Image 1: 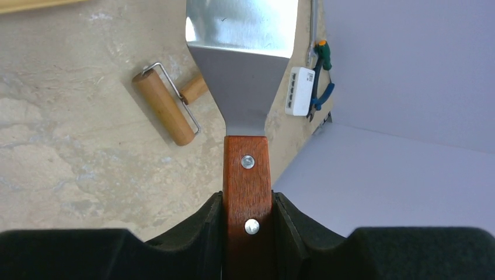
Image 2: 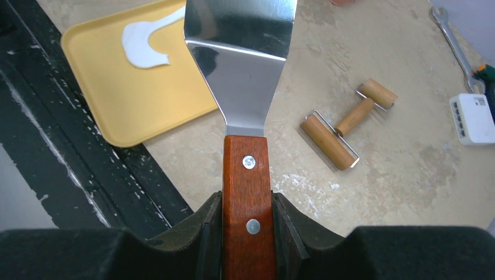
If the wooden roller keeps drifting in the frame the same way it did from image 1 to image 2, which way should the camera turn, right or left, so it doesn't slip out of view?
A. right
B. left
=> A
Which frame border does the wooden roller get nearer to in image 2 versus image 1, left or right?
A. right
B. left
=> A
